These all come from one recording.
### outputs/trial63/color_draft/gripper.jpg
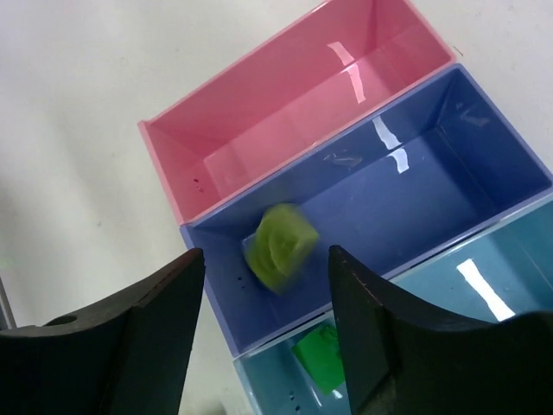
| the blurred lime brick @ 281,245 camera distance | 21 cm |
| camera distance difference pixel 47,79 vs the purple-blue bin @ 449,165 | 13 cm |
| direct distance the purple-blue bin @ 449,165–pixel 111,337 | 22 cm |
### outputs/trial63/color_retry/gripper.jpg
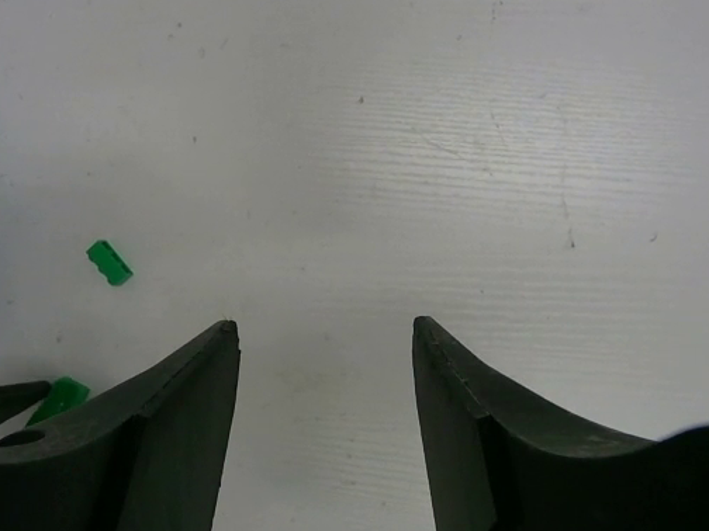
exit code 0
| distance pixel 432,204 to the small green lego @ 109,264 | 17 cm |
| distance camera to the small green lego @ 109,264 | 28 cm |
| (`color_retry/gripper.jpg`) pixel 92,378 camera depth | 29 cm |
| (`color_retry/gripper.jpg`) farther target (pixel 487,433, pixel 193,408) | pixel 193,408 |
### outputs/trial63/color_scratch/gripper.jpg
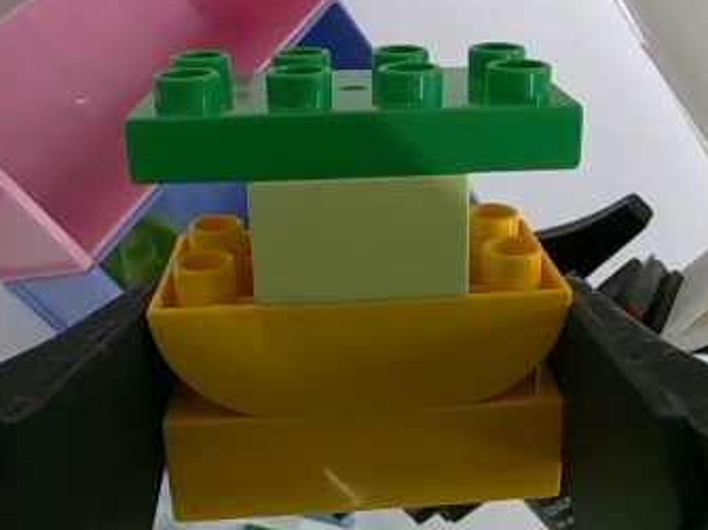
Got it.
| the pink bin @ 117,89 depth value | 36 cm |
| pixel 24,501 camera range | 9 cm |
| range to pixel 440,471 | 14 cm |
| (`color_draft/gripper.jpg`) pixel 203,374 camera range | 25 cm |
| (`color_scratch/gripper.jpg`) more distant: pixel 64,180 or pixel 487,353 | pixel 64,180 |
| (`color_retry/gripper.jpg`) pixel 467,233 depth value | 27 cm |
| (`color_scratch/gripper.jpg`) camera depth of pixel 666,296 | 24 cm |
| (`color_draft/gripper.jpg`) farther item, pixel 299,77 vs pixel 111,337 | pixel 299,77 |
